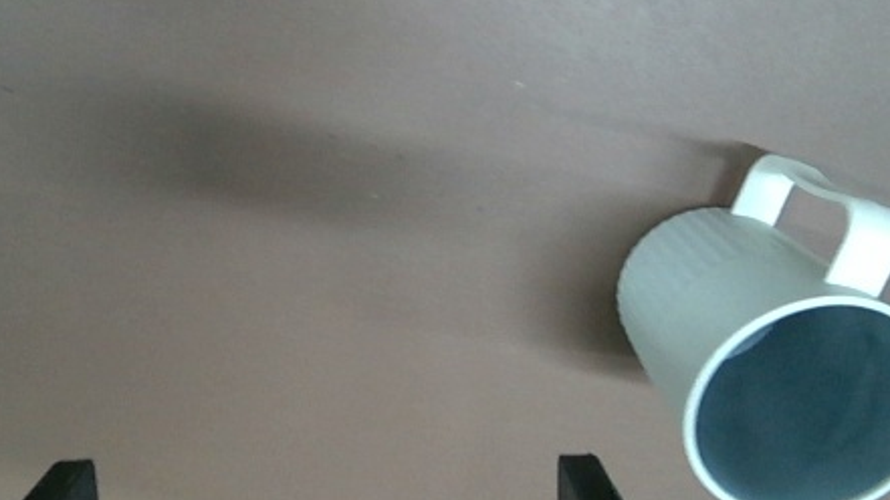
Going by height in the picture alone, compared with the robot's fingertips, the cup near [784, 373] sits higher.
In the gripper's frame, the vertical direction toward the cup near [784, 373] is down.
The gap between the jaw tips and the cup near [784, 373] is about 23 centimeters.
